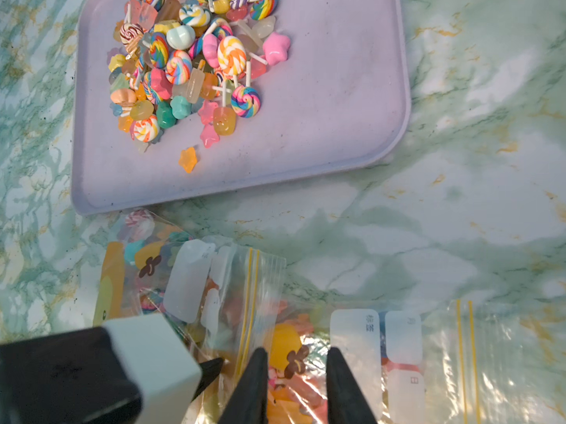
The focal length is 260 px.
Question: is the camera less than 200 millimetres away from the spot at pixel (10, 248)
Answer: nope

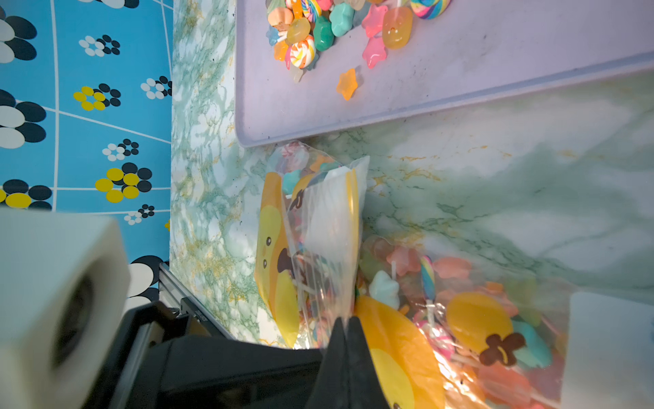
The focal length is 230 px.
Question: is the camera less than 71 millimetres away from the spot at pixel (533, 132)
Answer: nope

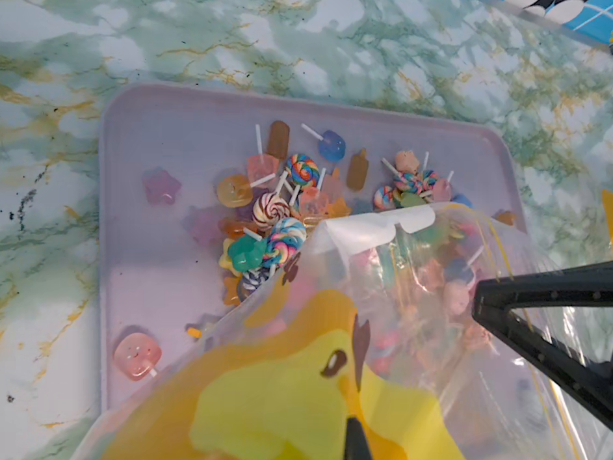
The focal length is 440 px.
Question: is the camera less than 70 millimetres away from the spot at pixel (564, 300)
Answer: nope

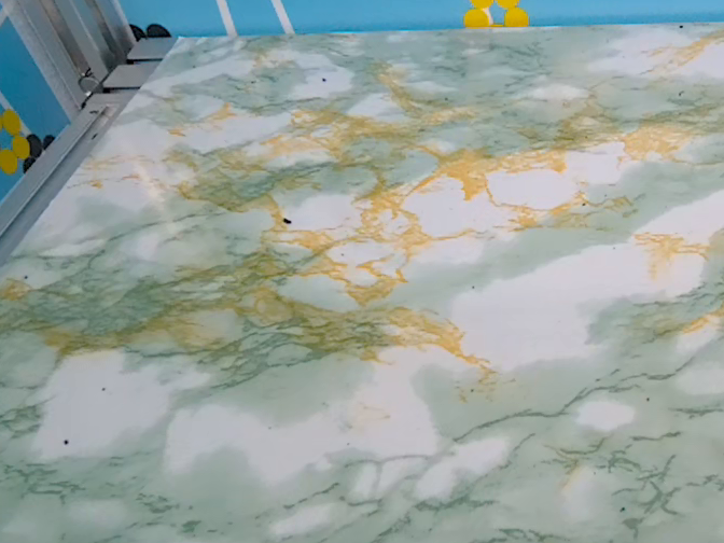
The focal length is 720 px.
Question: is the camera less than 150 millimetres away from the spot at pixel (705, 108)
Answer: nope

